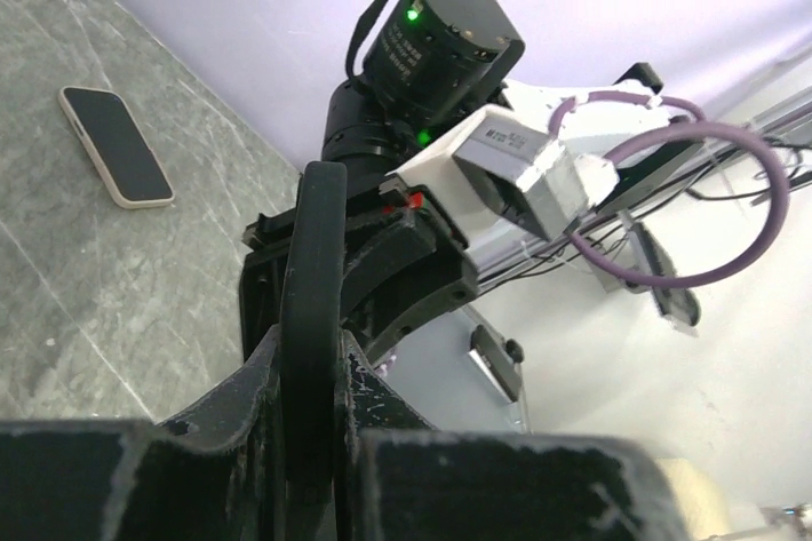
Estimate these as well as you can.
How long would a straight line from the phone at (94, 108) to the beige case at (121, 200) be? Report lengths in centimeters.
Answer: Roughly 12cm in a straight line.
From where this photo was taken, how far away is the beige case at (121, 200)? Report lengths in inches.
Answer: It's about 20in away.
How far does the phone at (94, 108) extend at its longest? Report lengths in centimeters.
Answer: 15cm.
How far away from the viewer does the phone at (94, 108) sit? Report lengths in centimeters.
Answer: Roughly 54cm.
